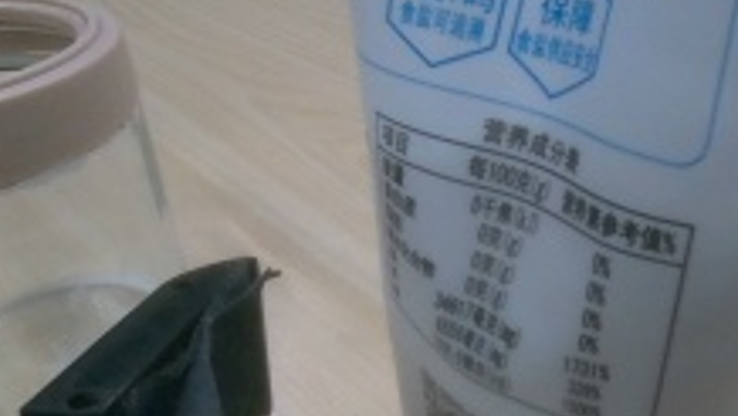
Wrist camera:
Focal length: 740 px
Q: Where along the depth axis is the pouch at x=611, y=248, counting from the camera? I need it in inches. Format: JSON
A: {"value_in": 2.6}
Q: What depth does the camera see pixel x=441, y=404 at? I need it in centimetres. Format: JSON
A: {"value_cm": 9.3}
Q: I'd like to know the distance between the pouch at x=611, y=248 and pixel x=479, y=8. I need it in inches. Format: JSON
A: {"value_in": 1.0}
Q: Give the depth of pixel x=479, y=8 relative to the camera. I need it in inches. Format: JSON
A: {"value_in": 2.8}
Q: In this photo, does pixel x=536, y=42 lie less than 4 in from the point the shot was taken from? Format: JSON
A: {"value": true}
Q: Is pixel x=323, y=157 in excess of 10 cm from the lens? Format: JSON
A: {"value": true}
